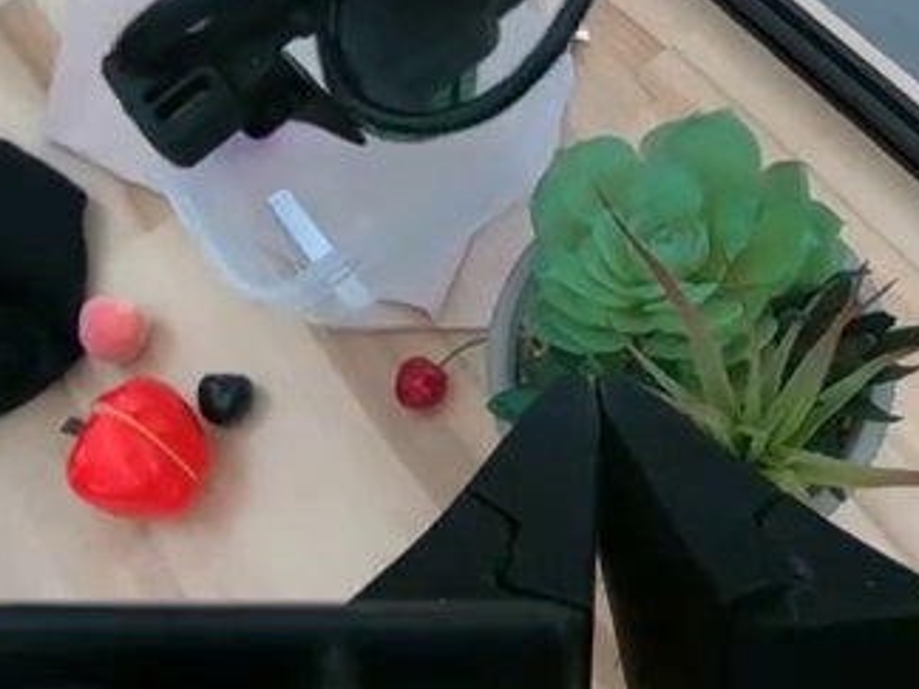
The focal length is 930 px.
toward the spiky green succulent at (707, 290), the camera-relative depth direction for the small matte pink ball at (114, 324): closer
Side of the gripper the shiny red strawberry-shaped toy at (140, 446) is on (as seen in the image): left
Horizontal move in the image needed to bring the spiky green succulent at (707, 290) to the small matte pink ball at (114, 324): left.
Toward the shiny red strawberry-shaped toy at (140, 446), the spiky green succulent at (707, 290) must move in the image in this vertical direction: down.
